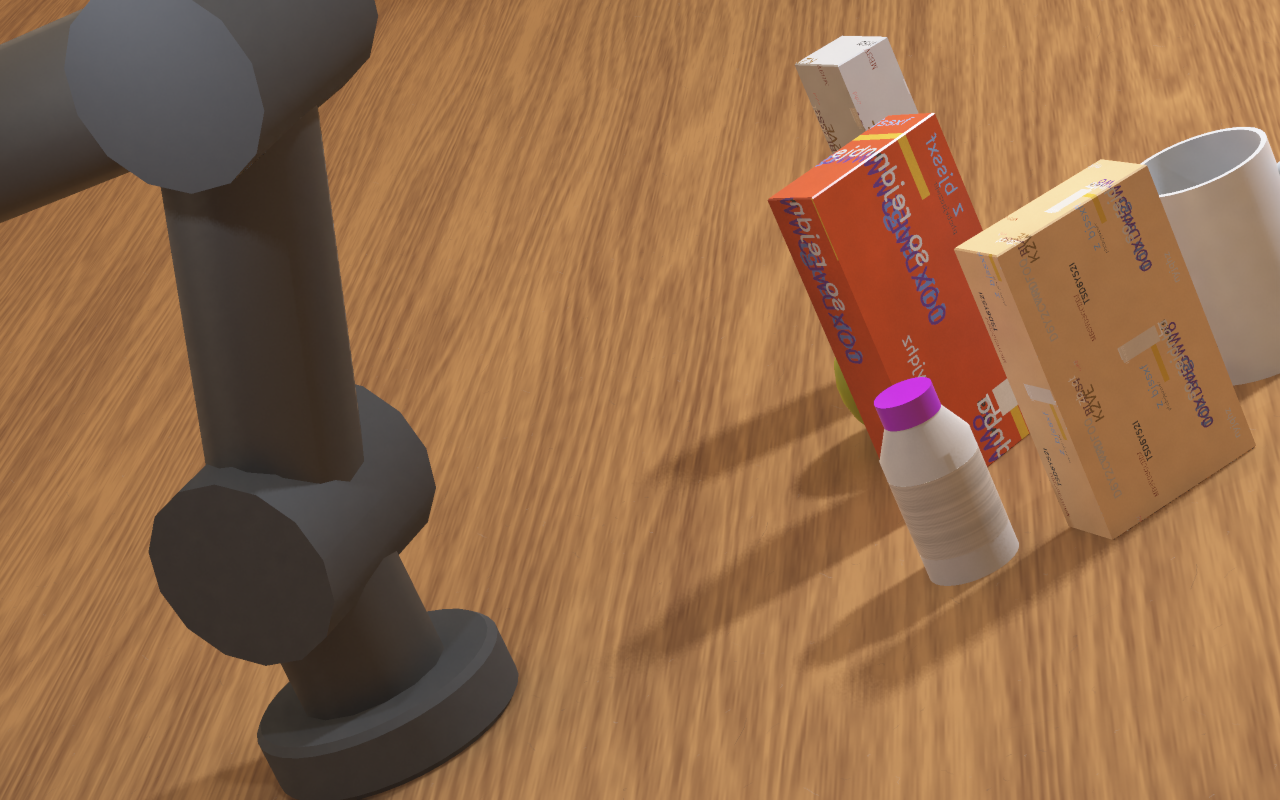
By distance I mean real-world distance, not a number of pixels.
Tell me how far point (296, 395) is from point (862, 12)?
1157 millimetres

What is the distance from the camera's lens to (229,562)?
163.0 centimetres

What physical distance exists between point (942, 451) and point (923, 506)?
30 mm

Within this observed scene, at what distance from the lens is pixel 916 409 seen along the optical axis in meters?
1.57

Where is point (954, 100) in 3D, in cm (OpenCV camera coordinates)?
(22.4, -21.4, 233.2)

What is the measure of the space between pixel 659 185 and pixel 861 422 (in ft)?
2.28

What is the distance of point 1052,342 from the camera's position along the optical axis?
154.1 cm

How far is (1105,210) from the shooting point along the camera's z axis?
1.54m

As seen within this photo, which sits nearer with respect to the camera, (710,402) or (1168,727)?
(1168,727)

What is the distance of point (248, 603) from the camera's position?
1.64m

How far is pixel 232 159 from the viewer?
150.6 cm

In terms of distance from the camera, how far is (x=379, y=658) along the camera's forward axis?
5.460 ft

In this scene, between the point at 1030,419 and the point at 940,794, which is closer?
the point at 940,794

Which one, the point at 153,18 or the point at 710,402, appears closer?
the point at 153,18

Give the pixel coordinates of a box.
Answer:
(1106, 347)

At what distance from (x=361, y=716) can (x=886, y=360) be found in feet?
1.06

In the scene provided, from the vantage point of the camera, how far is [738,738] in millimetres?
1546

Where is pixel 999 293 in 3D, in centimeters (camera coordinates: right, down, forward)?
(16.9, -5.0, 153.8)
